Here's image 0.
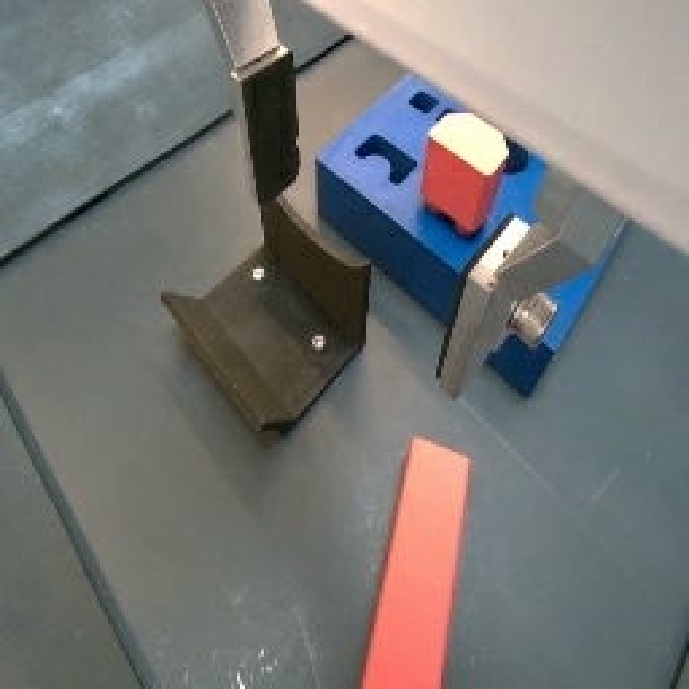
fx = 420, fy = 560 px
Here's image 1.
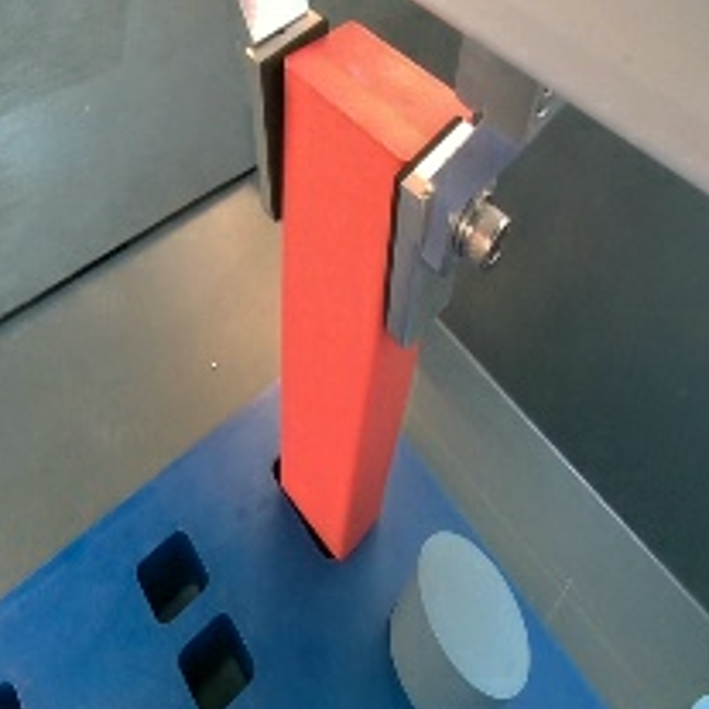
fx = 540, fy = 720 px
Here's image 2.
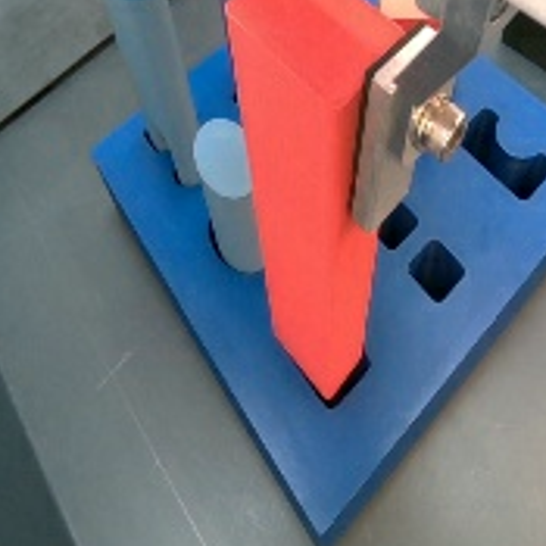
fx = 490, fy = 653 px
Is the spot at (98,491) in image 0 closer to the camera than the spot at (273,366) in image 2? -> No
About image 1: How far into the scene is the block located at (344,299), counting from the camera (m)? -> About 0.138 m
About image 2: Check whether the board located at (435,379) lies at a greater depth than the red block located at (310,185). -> Yes
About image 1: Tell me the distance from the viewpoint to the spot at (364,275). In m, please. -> About 0.128 m
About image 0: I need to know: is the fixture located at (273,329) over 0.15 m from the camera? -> Yes
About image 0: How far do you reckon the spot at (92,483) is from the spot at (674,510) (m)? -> About 0.405 m
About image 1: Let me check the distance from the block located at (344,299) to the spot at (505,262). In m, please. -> About 0.209 m
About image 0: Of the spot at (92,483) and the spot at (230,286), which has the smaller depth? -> The spot at (92,483)
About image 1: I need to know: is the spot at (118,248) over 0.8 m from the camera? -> No
